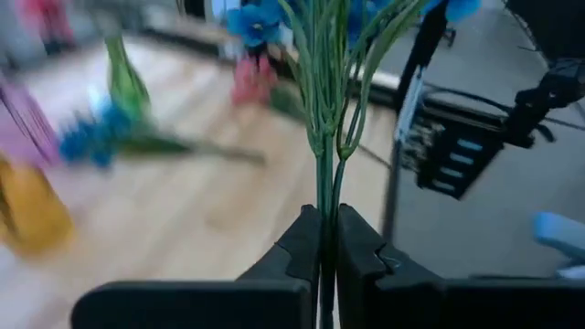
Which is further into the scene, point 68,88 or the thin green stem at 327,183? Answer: Point 68,88 is more distant.
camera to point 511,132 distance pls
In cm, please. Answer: It's about 59.6 cm away.
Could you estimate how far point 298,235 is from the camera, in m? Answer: Looks like 0.080 m.
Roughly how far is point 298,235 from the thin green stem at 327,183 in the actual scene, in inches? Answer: 1.3 in or so.
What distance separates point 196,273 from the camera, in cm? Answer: Roughly 33.9 cm from the viewpoint.
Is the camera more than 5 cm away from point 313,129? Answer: Yes
